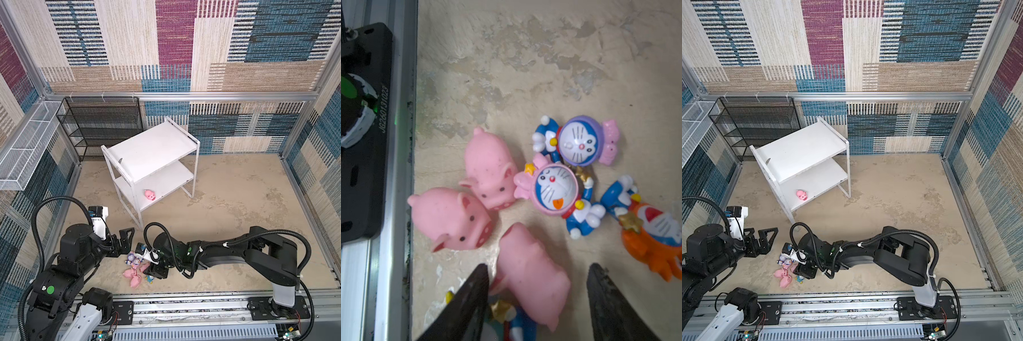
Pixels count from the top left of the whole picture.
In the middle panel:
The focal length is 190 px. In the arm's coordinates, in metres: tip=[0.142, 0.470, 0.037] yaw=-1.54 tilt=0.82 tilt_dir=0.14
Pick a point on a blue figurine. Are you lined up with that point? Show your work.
Blue figurine: at (514, 324)
Spot straight below the gripper: (536, 277)
Error right in the picture ~ -0.013 m
Error up in the picture ~ -0.022 m
Picture right, in the arm's axes = (cos(yaw), sin(yaw)) = (cos(-1.54), sin(-1.54)) = (0.031, -1.000)
Picture up, in the arm's axes = (-sin(yaw), cos(yaw)) = (1.000, 0.031)
Move = error right * picture right + error up * picture up = -0.013 * (0.031, -1.000) + (-0.022) * (1.000, 0.031) = (-0.022, 0.012) m
Goal = tip + move = (0.142, 0.470) + (-0.022, 0.012) = (0.120, 0.482) m
Length of the move = sqrt((-0.022)**2 + 0.012**2) = 0.025 m
Lined up (within 0.02 m)? 0.025 >= 0.02, so no
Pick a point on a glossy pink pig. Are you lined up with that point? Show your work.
Glossy pink pig: at (533, 283)
Spot straight below the gripper: (536, 277)
Error right in the picture ~ -0.001 m
Error up in the picture ~ -0.002 m
Picture right, in the arm's axes = (cos(yaw), sin(yaw)) = (cos(-1.54), sin(-1.54)) = (0.031, -1.000)
Picture up, in the arm's axes = (-sin(yaw), cos(yaw)) = (1.000, 0.031)
Move = error right * picture right + error up * picture up = -0.001 * (0.031, -1.000) + (-0.002) * (1.000, 0.031) = (-0.002, 0.001) m
Goal = tip + move = (0.142, 0.470) + (-0.002, 0.001) = (0.140, 0.471) m
Length of the move = sqrt((-0.002)**2 + 0.001**2) = 0.002 m
Lined up (within 0.02 m)? 0.002 < 0.02, so yes
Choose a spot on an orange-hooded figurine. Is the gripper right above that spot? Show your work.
Orange-hooded figurine: at (656, 236)
Spot straight below the gripper: (536, 277)
Error right in the picture ~ 0.057 m
Error up in the picture ~ 0.017 m
Picture right, in the arm's axes = (cos(yaw), sin(yaw)) = (cos(-1.54), sin(-1.54)) = (0.031, -1.000)
Picture up, in the arm's axes = (-sin(yaw), cos(yaw)) = (1.000, 0.031)
Move = error right * picture right + error up * picture up = 0.057 * (0.031, -1.000) + 0.017 * (1.000, 0.031) = (0.019, -0.056) m
Goal = tip + move = (0.142, 0.470) + (0.019, -0.056) = (0.161, 0.414) m
Length of the move = sqrt(0.019**2 + (-0.056)**2) = 0.059 m
Lined up (within 0.02 m)? 0.059 >= 0.02, so no
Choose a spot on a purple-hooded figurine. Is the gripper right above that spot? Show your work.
Purple-hooded figurine: at (579, 141)
Spot straight below the gripper: (536, 277)
Error right in the picture ~ 0.025 m
Error up in the picture ~ 0.065 m
Picture right, in the arm's axes = (cos(yaw), sin(yaw)) = (cos(-1.54), sin(-1.54)) = (0.031, -1.000)
Picture up, in the arm's axes = (-sin(yaw), cos(yaw)) = (1.000, 0.031)
Move = error right * picture right + error up * picture up = 0.025 * (0.031, -1.000) + 0.065 * (1.000, 0.031) = (0.066, -0.023) m
Goal = tip + move = (0.142, 0.470) + (0.066, -0.023) = (0.208, 0.447) m
Length of the move = sqrt(0.066**2 + (-0.023)**2) = 0.070 m
Lined up (within 0.02 m)? 0.070 >= 0.02, so no
